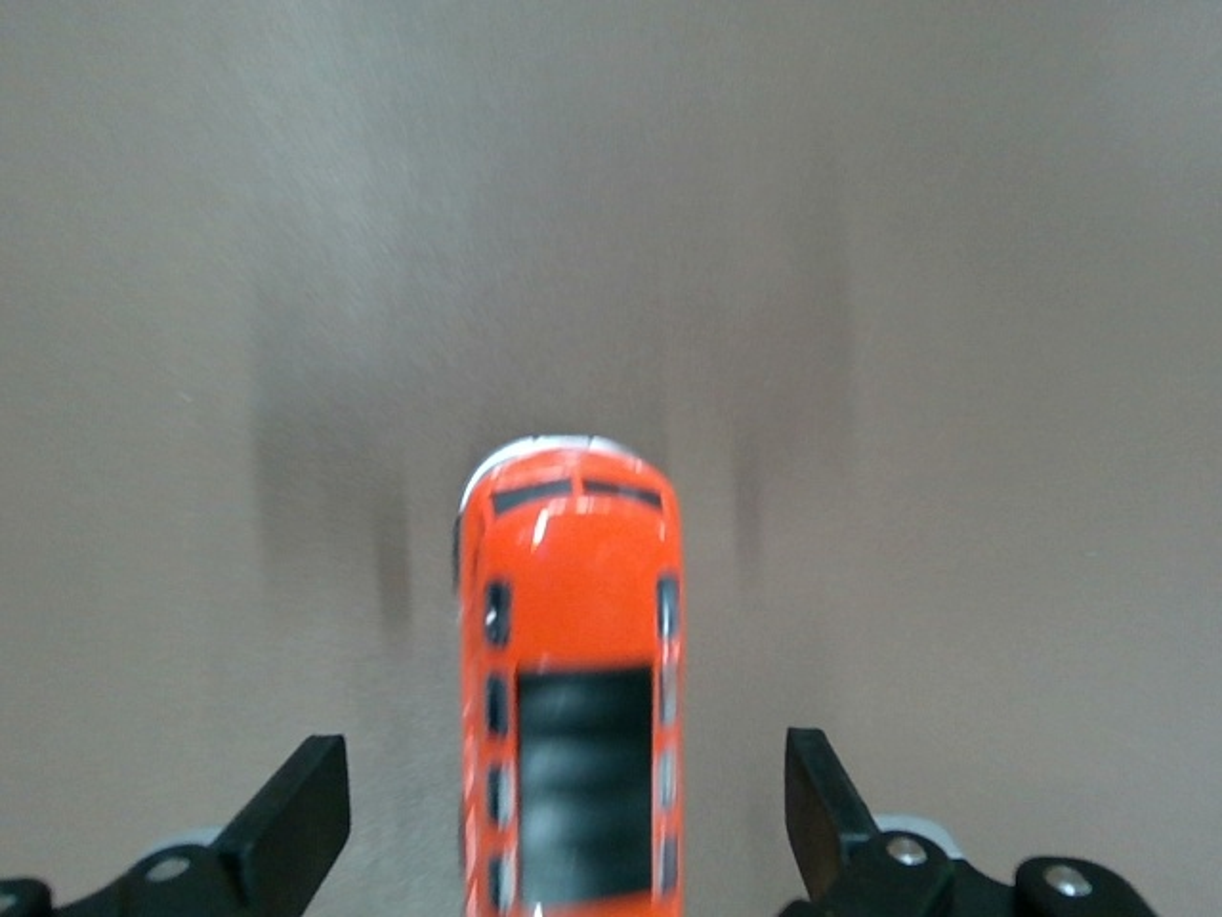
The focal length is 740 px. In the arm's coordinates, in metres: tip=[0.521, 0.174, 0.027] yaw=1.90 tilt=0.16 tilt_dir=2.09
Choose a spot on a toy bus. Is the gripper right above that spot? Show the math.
Toy bus: pixel (566, 530)
Where the gripper would land: (570, 746)
Gap right in the picture ≈ 0.000 m
Gap up in the picture ≈ 0.050 m
Picture right, in the arm's axes = (cos(yaw), sin(yaw)) = (cos(1.90), sin(1.90)) = (-0.323, 0.946)
Picture up, in the arm's axes = (-sin(yaw), cos(yaw)) = (-0.946, -0.323)
Move = gap right × picture right + gap up × picture up = 0.000 × (-0.323, 0.946) + 0.050 × (-0.946, -0.323) = (-0.047, -0.016) m
New position = tip + move = (0.521, 0.174) + (-0.047, -0.016) = (0.474, 0.158) m
Length of the move = √((-0.047)² + (-0.016)²) = 0.050 m
Lined up (within 0.02 m)? 0.050 ≥ 0.02, so no
